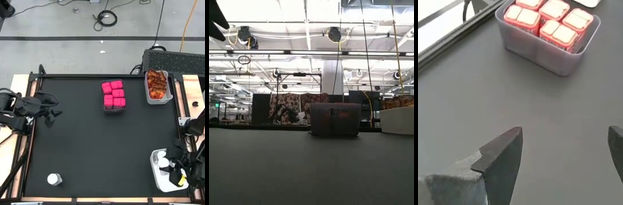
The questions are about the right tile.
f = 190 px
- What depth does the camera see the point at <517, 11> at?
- 37.5 centimetres
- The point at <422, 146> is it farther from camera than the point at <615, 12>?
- No
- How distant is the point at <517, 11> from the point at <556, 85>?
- 17.0 centimetres
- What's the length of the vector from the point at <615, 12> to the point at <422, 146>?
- 59.7 centimetres
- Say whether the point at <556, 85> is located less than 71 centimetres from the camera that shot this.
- Yes
